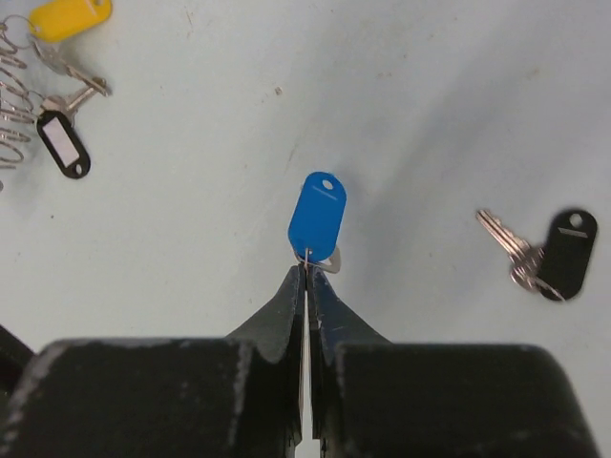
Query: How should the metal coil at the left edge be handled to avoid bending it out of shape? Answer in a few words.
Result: Gently, without stretching it
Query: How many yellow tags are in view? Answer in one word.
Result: One
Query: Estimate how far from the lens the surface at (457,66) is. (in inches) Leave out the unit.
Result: 7.6
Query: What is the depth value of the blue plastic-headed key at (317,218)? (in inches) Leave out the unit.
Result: 6.4
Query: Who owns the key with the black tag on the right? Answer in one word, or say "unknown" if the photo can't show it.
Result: Unknown
